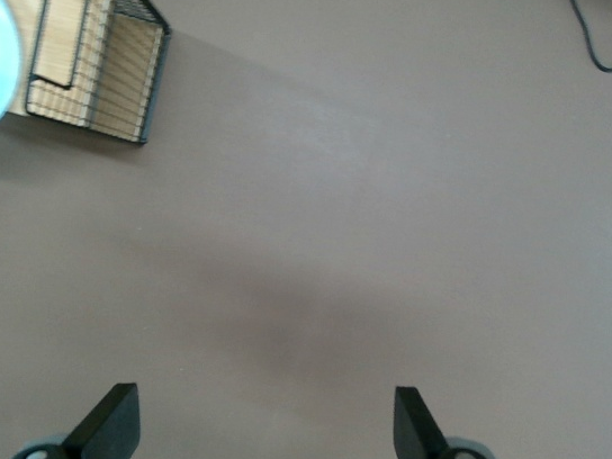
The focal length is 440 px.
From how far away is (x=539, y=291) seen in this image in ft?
1.939

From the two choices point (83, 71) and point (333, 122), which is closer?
point (83, 71)

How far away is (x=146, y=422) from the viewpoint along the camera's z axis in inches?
24.18

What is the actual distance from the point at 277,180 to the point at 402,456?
1.534 feet

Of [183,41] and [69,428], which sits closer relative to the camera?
[183,41]

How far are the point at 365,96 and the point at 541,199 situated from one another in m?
0.271

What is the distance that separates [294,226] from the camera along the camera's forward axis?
58.4 centimetres

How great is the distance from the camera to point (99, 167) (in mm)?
578

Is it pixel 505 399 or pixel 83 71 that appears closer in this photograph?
pixel 83 71

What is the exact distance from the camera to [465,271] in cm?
58.9

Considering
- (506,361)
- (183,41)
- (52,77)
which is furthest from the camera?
(506,361)

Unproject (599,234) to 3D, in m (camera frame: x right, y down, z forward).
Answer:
(0.392, 0.007, 0.583)

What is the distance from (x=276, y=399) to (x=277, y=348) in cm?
7.7

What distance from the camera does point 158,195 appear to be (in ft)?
1.908

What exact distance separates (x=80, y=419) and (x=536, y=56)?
2.609 ft

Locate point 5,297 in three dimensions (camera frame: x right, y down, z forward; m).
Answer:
(-0.422, 0.095, 0.596)

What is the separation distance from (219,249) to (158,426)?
27.7cm

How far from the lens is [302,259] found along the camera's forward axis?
0.588m

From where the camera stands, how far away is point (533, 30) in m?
0.557

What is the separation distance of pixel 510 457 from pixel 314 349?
1.064 ft

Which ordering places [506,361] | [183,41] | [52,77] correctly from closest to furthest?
[52,77]
[183,41]
[506,361]

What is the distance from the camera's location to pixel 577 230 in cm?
58.2

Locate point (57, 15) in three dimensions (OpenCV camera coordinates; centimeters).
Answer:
(-23.5, -20.3, 41.0)
